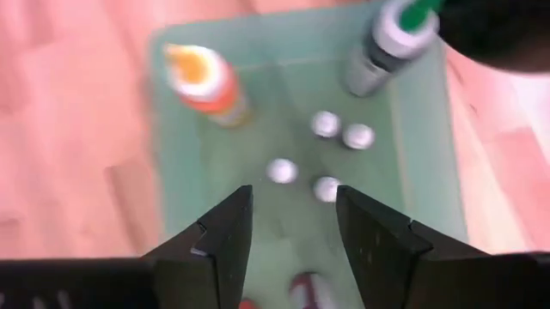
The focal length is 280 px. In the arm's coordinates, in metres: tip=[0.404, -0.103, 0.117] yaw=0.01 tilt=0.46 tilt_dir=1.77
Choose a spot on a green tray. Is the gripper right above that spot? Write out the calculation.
Green tray: at (292, 129)
Going straight down, the gripper lands at: (300, 189)
Error right in the image ≈ -0.006 m
Error up in the image ≈ 0.050 m
Image right, in the arm's axes = (cos(yaw), sin(yaw)) = (cos(0.01), sin(0.01)) = (1.000, 0.010)
Image up, in the arm's axes = (-sin(yaw), cos(yaw)) = (-0.010, 1.000)
Move = error right × image right + error up × image up = -0.006 × (1.000, 0.010) + 0.050 × (-0.010, 1.000) = (-0.007, 0.050) m
Goal = tip + move = (0.404, -0.103) + (-0.007, 0.050) = (0.397, -0.053) m
Distance to move = √((-0.007)² + 0.050²) = 0.050 m
Lined up (within 0.02 m)? 0.050 ≥ 0.02, so no
